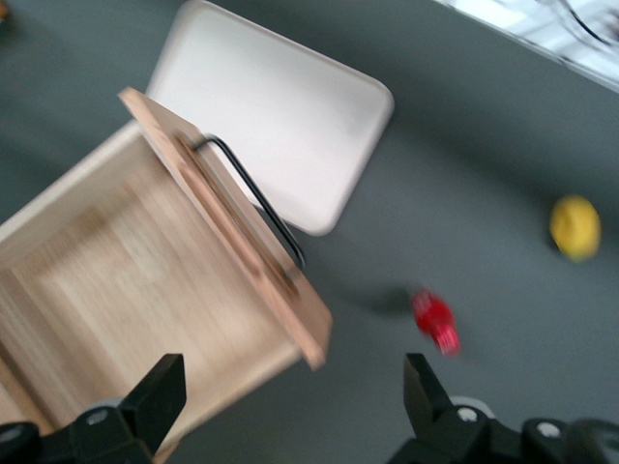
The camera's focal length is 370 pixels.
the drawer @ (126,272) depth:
38.2 centimetres
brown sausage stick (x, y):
Can't see any brown sausage stick
